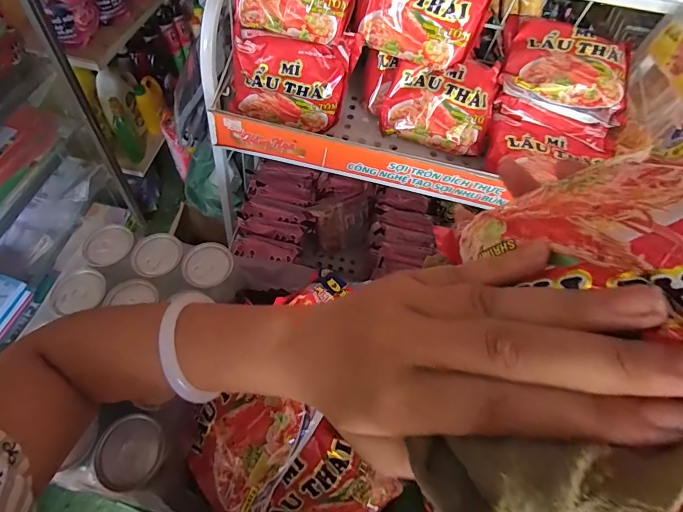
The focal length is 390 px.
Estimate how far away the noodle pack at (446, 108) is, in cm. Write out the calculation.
Edges: (378, 110), (492, 110)
Real size ~ 13.6 cm
Size in the image = 492 - 378 = 114 px
Depth = focal length * real size / size in the image = 390 * 13.6 / 114 = 46.5 cm
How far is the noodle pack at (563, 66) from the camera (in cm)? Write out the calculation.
Edges: (505, 48), (625, 93)
Real size ~ 14.9 cm
Size in the image = sqrt((625 - 505)**2 + (93 - 48)**2) = 128 px
Depth = focal length * real size / size in the image = 390 * 14.9 / 128 = 45.4 cm
